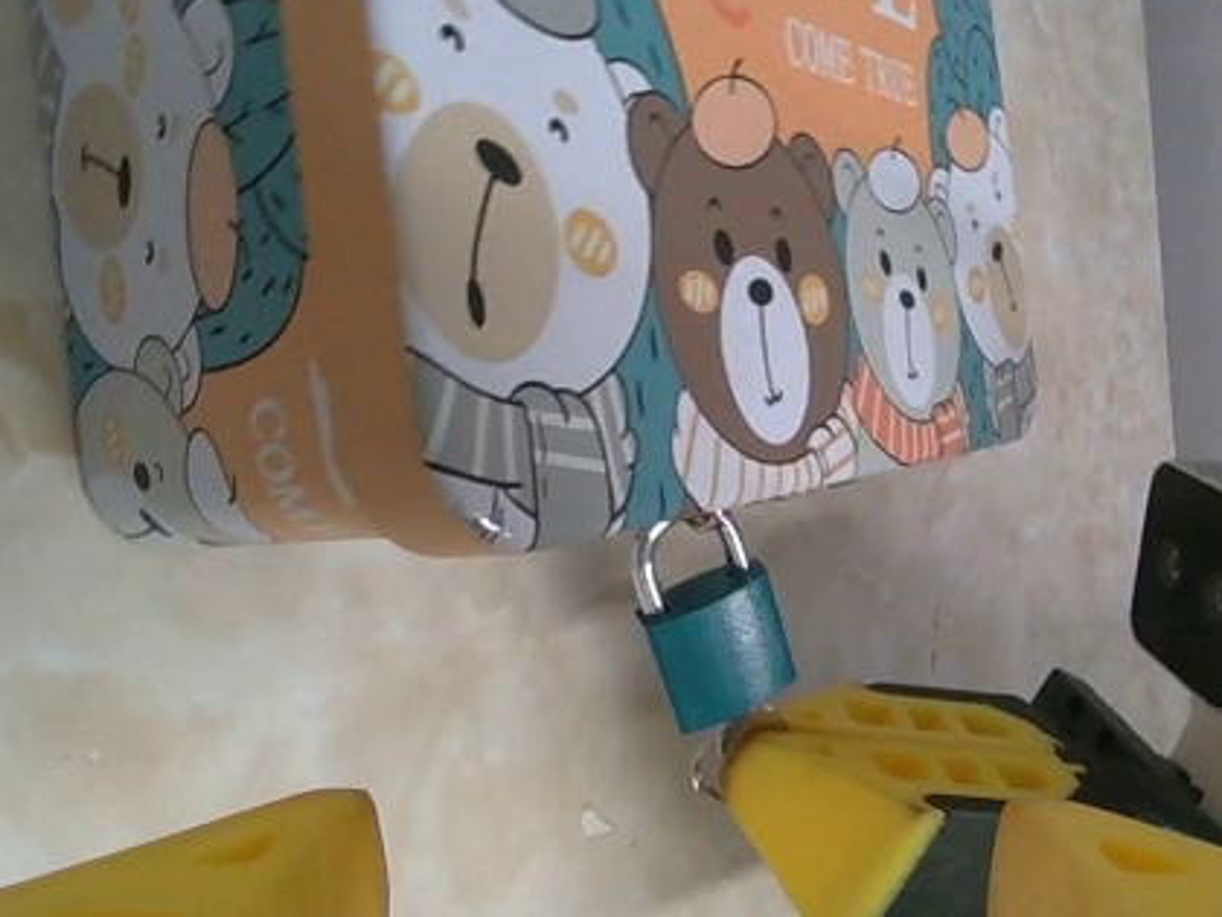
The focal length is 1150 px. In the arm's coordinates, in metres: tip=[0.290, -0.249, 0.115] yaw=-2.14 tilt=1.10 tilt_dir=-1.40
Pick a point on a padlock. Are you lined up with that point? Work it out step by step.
Padlock: pixel (717, 638)
Going straight down, the gripper lands at: (58, 776)
Error right in the image ≈ 0.090 m
Error up in the image ≈ 0.019 m
Image right, in the arm's axes = (cos(yaw), sin(yaw)) = (cos(-2.14), sin(-2.14)) = (-0.539, -0.842)
Image up, in the arm's axes = (-sin(yaw), cos(yaw)) = (0.842, -0.539)
Move = error right × image right + error up × image up = 0.090 × (-0.539, -0.842) + 0.019 × (0.842, -0.539) = (-0.033, -0.086) m
Goal = tip + move = (0.290, -0.249) + (-0.033, -0.086) = (0.257, -0.335) m
Distance to move = √((-0.033)² + (-0.086)²) = 0.092 m
Lined up (within 0.02 m)? 0.092 ≥ 0.02, so no
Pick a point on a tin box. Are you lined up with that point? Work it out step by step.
Tin box: pixel (496, 109)
Going straight down, the gripper lands at: (58, 776)
Error right in the image ≈ 0.001 m
Error up in the image ≈ 0.073 m
Image right, in the arm's axes = (cos(yaw), sin(yaw)) = (cos(-2.14), sin(-2.14)) = (-0.539, -0.842)
Image up, in the arm's axes = (-sin(yaw), cos(yaw)) = (0.842, -0.539)
Move = error right × image right + error up × image up = 0.001 × (-0.539, -0.842) + 0.073 × (0.842, -0.539) = (0.061, -0.040) m
Goal = tip + move = (0.290, -0.249) + (0.061, -0.040) = (0.351, -0.289) m
Distance to move = √(0.061² + (-0.040)²) = 0.073 m
Lined up (within 0.02 m)? 0.073 ≥ 0.02, so no
